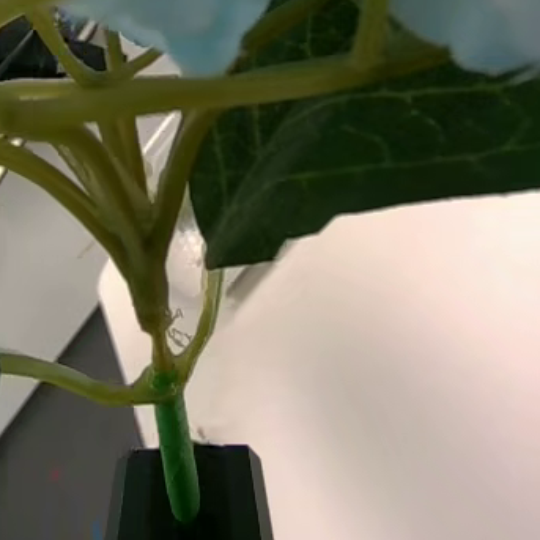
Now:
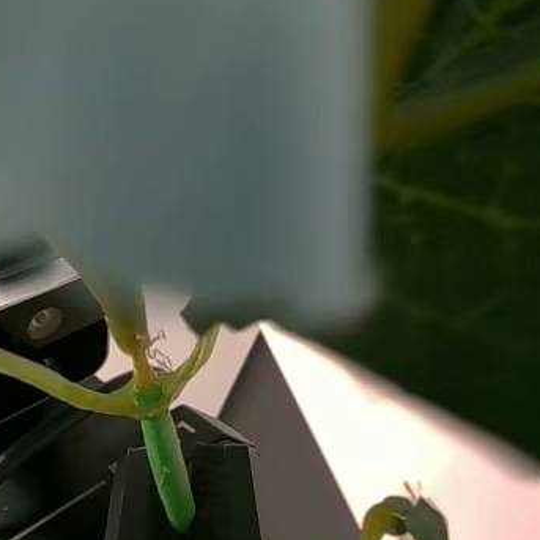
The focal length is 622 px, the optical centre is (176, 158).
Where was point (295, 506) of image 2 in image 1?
[93, 477]
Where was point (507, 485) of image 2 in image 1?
[280, 431]
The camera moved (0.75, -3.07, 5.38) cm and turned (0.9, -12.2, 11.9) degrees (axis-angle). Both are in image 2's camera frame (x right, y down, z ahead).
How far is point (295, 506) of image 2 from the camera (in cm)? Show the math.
In image 1: (93, 477)
Lens distortion: small
With the camera's turn undone = (93, 477) rotated by (-0.9, 12.2, -11.9) degrees = (295, 488)
Disparity in y = 488 - 506 = -18 px
Pixels from centre = 488 - 158 = 330 px
Depth = (focal length · move down - pixels from centre · move ahead) / disparity = (622 · (-3.07) - 330 · 5.38) / (-18) = (-1909.54 - 1775.4) / (-18) = -3684.94 / (-18) = 204.7 cm
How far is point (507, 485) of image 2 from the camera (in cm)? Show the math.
In image 1: (280, 431)
Lens distortion: too large to triangulate
Depth ≈ 48.5 cm
